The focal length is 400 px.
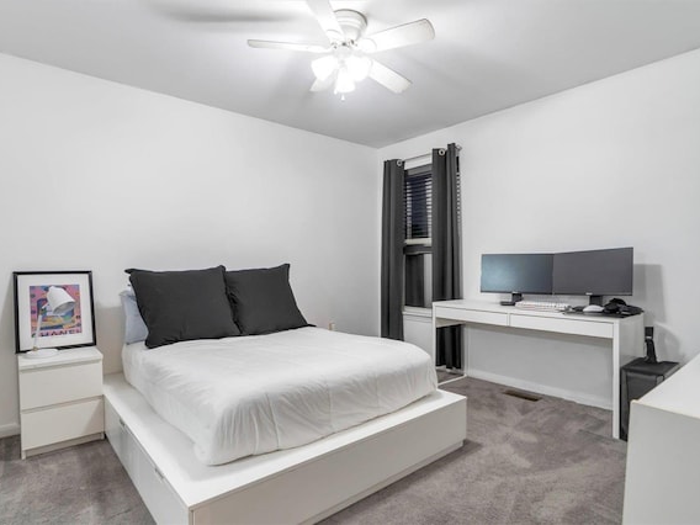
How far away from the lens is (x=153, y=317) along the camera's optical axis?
8.26 ft

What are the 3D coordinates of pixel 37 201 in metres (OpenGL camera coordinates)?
(-2.05, 0.40, -2.59)

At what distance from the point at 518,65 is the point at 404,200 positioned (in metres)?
1.88

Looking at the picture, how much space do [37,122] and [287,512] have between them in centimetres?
283

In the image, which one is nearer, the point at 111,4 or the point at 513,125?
the point at 111,4

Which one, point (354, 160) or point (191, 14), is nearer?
point (191, 14)

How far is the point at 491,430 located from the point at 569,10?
243 centimetres

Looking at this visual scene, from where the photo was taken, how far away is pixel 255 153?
12.0 feet

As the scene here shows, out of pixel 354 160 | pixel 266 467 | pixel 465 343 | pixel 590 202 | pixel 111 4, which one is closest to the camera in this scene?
pixel 266 467

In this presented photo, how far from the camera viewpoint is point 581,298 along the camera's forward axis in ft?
10.1

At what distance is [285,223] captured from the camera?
385 centimetres

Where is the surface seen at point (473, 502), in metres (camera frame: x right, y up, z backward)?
(0.54, -1.05, -1.75)

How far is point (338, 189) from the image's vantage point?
169 inches

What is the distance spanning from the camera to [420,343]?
428cm

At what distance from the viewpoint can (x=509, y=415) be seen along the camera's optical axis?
108 inches

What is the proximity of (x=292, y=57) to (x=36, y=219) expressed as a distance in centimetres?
198

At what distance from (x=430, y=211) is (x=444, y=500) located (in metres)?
2.88

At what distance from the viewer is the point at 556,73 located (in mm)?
2818

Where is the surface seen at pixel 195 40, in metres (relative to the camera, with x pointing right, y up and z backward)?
(-0.93, 1.33, -2.37)

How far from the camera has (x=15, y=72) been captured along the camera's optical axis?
8.31ft

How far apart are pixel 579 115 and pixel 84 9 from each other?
329cm

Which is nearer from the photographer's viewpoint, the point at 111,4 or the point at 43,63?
the point at 111,4

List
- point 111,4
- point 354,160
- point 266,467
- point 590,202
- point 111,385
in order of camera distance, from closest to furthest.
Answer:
point 266,467, point 111,4, point 111,385, point 590,202, point 354,160
